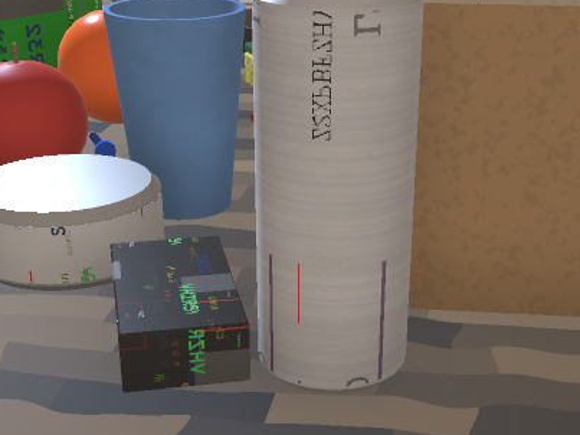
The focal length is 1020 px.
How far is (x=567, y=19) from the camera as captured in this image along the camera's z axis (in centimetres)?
36.1

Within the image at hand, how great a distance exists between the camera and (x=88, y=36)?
622 millimetres

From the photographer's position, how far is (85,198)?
0.428 metres

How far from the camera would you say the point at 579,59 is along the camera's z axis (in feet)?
1.199

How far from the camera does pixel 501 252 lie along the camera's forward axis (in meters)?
0.395

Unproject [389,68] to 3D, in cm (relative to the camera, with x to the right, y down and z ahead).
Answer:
(3.0, -4.4, 30.6)

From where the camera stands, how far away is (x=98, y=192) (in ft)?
1.425

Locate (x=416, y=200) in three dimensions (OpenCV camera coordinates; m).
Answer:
(0.049, -0.006, 0.391)

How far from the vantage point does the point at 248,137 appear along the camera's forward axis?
631mm

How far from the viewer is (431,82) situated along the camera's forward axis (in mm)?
375

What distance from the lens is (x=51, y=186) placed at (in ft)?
1.448
